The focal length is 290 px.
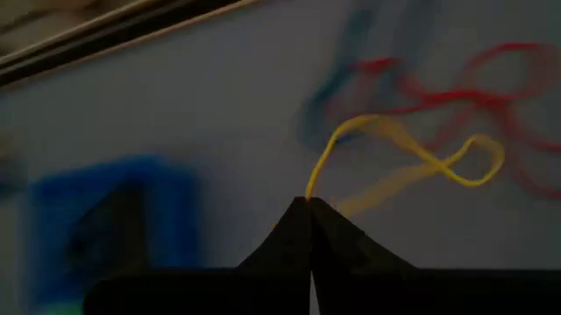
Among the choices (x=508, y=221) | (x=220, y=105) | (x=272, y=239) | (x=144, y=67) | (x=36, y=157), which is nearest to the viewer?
(x=272, y=239)

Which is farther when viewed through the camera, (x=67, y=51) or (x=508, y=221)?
(x=67, y=51)

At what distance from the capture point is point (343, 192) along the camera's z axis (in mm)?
214

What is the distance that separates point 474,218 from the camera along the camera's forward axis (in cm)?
18.2

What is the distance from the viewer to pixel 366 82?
212 mm

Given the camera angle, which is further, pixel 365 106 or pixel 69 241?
pixel 69 241

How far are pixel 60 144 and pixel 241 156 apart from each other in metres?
0.241

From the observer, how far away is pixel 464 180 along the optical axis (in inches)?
7.32

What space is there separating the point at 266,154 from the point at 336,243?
172 mm

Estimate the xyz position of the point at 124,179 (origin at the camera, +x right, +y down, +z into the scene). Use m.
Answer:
(-0.137, 0.017, 0.245)

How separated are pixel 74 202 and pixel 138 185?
0.091m

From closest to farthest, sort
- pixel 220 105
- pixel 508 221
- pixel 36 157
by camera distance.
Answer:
pixel 508 221 → pixel 220 105 → pixel 36 157

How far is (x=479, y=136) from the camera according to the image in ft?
0.605

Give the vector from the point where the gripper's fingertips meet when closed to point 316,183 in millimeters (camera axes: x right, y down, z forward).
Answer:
(15, 0, 112)

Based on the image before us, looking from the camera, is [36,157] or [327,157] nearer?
[327,157]

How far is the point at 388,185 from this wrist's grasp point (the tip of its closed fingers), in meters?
0.113

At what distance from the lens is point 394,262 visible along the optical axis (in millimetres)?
61

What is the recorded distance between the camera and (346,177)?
21.3cm

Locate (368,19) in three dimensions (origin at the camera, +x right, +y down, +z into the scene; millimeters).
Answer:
(64, -105, 214)

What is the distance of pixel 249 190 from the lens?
24.2 centimetres

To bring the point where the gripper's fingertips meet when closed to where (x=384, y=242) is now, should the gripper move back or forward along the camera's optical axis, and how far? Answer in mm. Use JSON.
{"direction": "forward", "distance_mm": 92}

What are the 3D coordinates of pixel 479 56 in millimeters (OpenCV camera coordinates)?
(129, -68, 187)

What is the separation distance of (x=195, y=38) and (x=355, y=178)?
0.652 feet

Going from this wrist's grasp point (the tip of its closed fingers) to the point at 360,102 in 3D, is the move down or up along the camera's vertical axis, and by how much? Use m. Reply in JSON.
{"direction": "up", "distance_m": 0.061}

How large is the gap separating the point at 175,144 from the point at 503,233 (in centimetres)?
26.5

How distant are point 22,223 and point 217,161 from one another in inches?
11.26

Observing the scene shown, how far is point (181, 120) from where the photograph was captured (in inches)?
10.71
